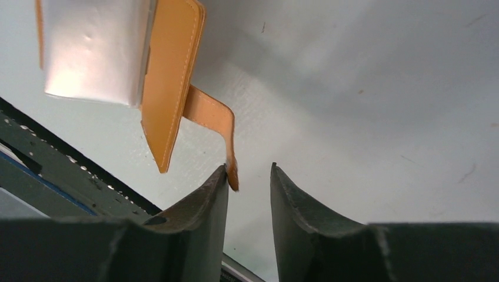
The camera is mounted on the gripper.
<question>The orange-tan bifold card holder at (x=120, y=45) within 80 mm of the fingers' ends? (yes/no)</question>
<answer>no</answer>
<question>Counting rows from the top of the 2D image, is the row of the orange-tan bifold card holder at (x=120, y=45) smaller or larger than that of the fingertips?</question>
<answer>smaller</answer>
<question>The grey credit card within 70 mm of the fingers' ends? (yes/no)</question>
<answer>no</answer>
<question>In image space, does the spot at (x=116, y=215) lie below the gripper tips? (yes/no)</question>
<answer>yes</answer>
